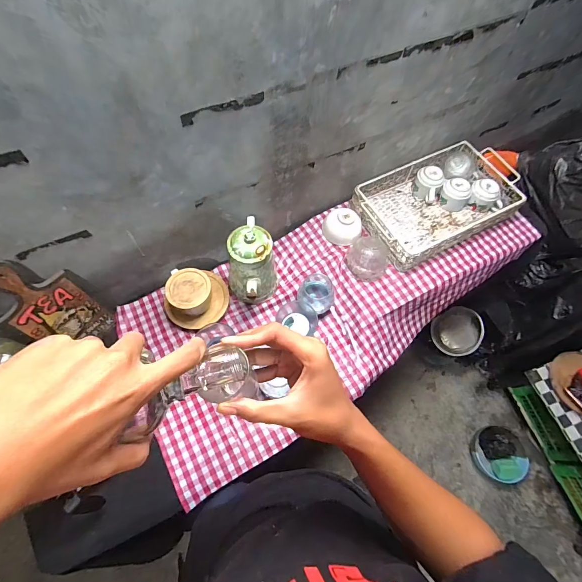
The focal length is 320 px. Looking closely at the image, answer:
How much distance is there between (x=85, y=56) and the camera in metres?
0.397

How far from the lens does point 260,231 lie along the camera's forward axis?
2.313ft

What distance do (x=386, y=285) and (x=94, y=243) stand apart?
2.239ft

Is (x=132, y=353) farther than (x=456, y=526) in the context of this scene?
No

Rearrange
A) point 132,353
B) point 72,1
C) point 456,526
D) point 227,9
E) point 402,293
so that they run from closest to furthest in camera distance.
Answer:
point 132,353 → point 456,526 → point 72,1 → point 227,9 → point 402,293

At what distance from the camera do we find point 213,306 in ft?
2.655

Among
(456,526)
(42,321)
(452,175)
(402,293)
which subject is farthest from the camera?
(452,175)

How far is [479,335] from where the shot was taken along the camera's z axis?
136.7 centimetres

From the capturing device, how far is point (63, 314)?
2.272 ft

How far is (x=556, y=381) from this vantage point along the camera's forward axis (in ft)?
3.652

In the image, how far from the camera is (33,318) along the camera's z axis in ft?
2.128

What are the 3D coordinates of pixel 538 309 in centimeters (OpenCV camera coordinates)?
(81.1, 6.0, 106.3)

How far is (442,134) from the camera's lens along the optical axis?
0.934 meters

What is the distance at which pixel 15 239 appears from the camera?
1.822ft

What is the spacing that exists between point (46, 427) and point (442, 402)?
1.628 metres

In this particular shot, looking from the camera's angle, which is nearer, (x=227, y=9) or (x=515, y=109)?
(x=227, y=9)

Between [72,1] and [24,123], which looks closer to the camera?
[72,1]

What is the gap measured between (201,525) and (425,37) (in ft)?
3.181

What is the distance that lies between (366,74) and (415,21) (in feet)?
0.366

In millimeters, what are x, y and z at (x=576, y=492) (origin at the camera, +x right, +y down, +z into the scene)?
(1065, 751, 1218)

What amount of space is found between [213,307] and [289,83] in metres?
0.510

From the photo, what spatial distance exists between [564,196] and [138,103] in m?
1.052

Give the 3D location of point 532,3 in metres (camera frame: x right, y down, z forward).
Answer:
(0.503, -0.600, 0.673)
